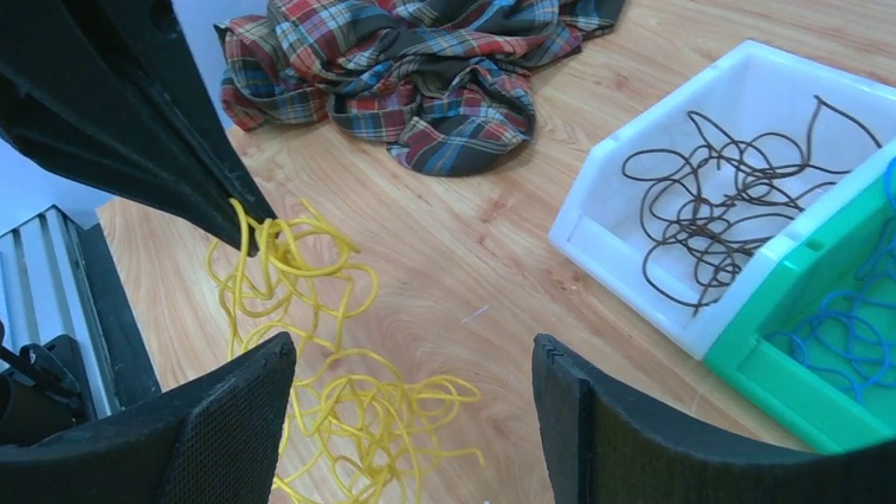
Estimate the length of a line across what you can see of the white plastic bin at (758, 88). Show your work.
Actual size ~ 18.5 cm
Edges: (610, 289), (836, 70)
Size in the image = sqrt((836 - 610)**2 + (289 - 70)**2) = 315 px
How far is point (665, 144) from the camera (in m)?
0.325
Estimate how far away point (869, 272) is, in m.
0.291
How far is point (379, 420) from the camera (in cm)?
32.1
